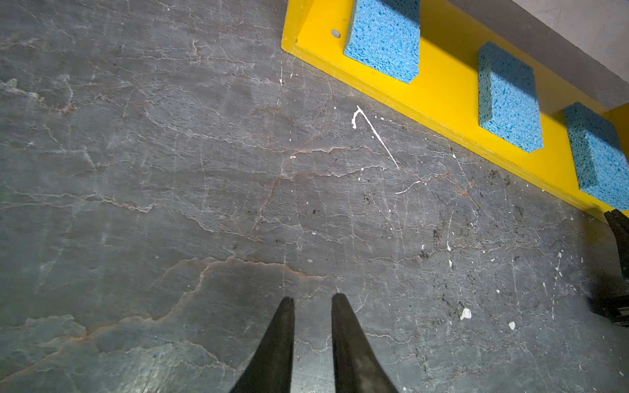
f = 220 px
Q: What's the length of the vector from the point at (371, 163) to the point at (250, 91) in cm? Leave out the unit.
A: 11.9
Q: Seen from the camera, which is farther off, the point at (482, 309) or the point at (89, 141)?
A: point at (482, 309)
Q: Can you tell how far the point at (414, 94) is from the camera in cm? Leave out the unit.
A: 22.6
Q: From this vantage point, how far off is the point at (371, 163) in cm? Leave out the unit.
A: 20.0
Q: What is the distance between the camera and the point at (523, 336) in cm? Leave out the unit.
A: 19.5
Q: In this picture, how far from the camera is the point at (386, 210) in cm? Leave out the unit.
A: 19.0
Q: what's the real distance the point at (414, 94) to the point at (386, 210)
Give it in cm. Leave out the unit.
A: 12.1
